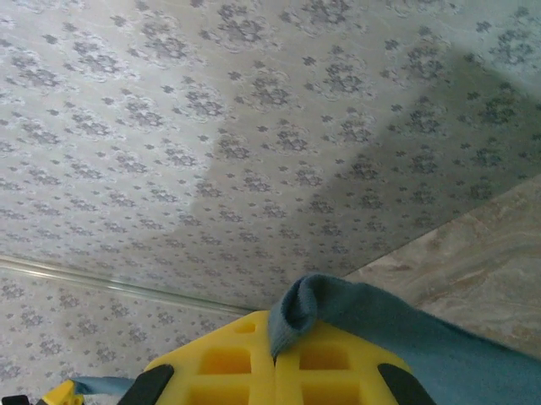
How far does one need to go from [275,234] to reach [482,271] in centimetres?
37.2

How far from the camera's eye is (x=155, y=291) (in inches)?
38.64

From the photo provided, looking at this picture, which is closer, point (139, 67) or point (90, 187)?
point (139, 67)

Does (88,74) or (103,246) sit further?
(103,246)

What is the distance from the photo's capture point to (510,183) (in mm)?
515

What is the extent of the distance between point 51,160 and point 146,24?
1.032ft

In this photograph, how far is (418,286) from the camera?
2.068 feet

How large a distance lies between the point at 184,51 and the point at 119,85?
0.103 m

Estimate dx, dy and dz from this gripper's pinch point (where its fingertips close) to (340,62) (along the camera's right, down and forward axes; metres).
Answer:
(0.075, -0.191, 0.270)

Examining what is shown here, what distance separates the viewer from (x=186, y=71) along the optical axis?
0.381 metres

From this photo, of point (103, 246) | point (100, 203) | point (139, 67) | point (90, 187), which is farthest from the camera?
point (103, 246)

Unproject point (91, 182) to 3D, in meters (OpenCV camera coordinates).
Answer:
(-0.312, -0.035, 0.568)

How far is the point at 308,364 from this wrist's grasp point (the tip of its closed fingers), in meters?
0.023

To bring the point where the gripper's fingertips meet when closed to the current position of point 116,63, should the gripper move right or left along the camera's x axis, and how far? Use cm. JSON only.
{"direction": "left", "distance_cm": 18.0}

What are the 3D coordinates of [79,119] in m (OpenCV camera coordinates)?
(-0.264, -0.115, 0.449)

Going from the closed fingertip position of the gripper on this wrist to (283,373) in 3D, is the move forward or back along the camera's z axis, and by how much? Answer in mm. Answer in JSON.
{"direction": "back", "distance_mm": 33}

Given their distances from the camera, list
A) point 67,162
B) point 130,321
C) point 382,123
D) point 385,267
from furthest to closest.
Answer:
point 130,321
point 385,267
point 67,162
point 382,123

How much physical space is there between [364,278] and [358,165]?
0.368 m

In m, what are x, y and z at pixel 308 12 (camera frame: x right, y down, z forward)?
(0.036, -0.187, 0.321)

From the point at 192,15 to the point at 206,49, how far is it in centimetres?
3.7

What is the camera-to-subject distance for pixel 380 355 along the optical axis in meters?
0.066

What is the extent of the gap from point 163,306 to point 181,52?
808 millimetres

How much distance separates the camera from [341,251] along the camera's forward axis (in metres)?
0.739

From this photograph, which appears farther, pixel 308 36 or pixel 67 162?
pixel 67 162

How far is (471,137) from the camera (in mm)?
443

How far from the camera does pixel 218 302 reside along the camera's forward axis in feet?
3.462

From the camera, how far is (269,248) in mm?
740
